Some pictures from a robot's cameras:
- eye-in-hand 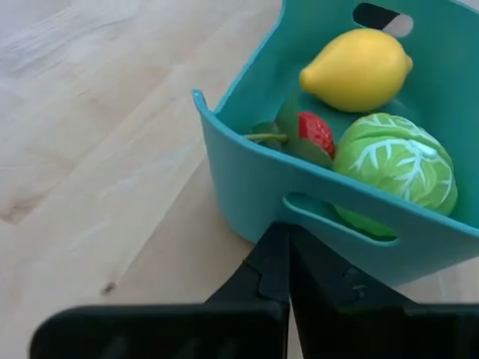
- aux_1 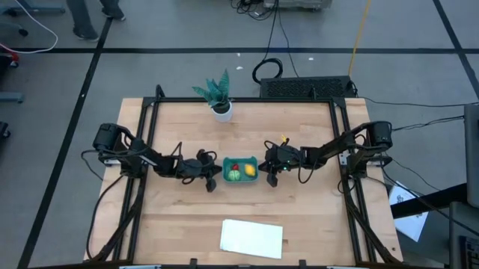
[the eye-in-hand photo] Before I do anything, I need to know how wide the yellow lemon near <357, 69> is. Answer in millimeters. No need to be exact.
about 48 millimetres

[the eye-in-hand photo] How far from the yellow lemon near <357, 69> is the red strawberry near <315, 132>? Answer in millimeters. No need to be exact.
about 54 millimetres

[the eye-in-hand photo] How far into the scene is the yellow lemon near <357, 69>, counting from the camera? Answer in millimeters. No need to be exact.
about 163 millimetres

